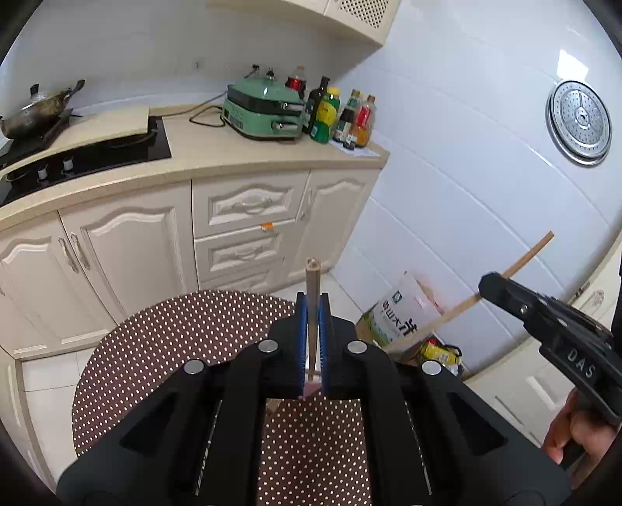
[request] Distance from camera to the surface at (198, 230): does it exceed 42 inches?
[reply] no
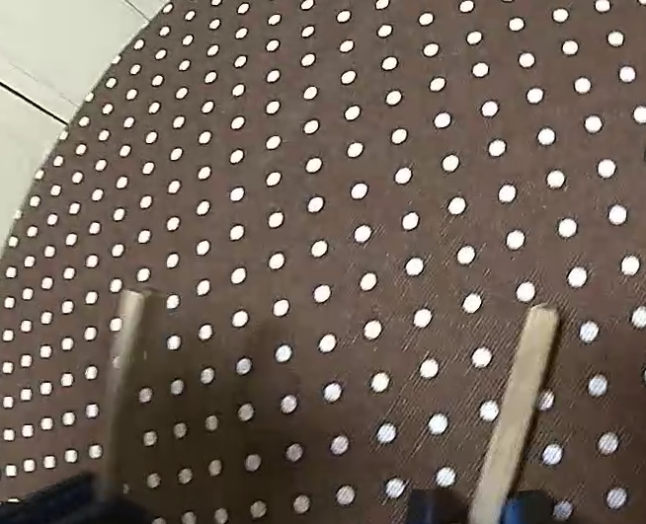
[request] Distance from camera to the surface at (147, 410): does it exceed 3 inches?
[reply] yes
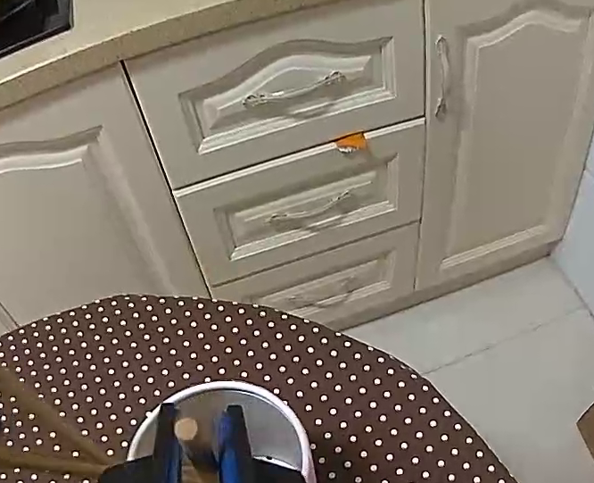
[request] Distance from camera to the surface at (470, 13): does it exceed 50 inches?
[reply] no
